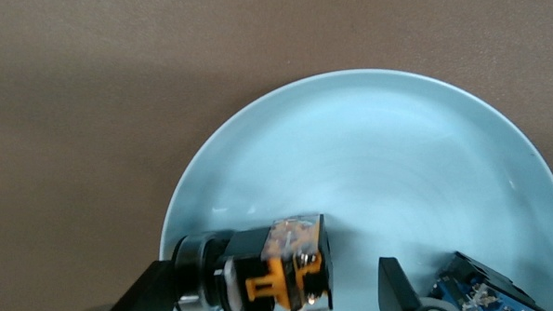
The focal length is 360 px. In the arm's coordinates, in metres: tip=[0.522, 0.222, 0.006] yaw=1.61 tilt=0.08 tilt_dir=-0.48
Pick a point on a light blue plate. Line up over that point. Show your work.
Light blue plate: at (390, 145)
Going straight down, the gripper lands at: (277, 267)
Offset right in the picture ≈ 0.053 m
Offset up in the picture ≈ 0.052 m
Picture right, in the arm's axes = (cos(yaw), sin(yaw)) = (cos(1.61), sin(1.61)) = (-0.039, 0.999)
Picture up, in the arm's axes = (-sin(yaw), cos(yaw)) = (-0.999, -0.039)
Move = offset right * picture right + offset up * picture up = 0.053 * (-0.039, 0.999) + 0.052 * (-0.999, -0.039) = (-0.054, 0.051) m
New position = tip + move = (0.522, 0.222) + (-0.054, 0.051) = (0.468, 0.273) m
Distance to move = sqrt((-0.054)^2 + 0.051^2) = 0.074 m
Already lined up (within 0.02 m)? 0.074 >= 0.02, so no
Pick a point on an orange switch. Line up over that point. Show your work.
Orange switch: at (266, 278)
Going straight down, the gripper lands at: (277, 267)
Offset right in the picture ≈ -0.003 m
Offset up in the picture ≈ 0.006 m (measured parallel to the ground, though from here the point appears below the landing spot)
Picture right, in the arm's axes = (cos(yaw), sin(yaw)) = (cos(1.61), sin(1.61)) = (-0.039, 0.999)
Picture up, in the arm's axes = (-sin(yaw), cos(yaw)) = (-0.999, -0.039)
Move = offset right * picture right + offset up * picture up = -0.003 * (-0.039, 0.999) + 0.006 * (-0.999, -0.039) = (-0.006, -0.003) m
New position = tip + move = (0.522, 0.222) + (-0.006, -0.003) = (0.516, 0.219) m
Distance to move = sqrt((-0.006)^2 + (-0.003)^2) = 0.007 m
Already lined up (within 0.02 m)? 0.007 < 0.02, so yes
